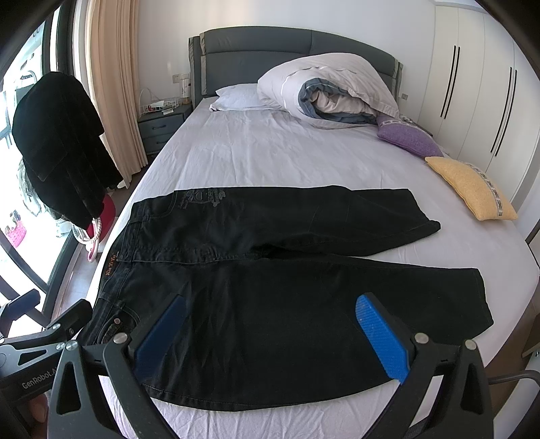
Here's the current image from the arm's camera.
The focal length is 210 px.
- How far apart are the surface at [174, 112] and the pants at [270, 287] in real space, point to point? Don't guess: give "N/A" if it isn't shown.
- about 1822 mm
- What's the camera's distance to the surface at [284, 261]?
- about 324 mm
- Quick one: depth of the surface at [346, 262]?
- about 331 mm
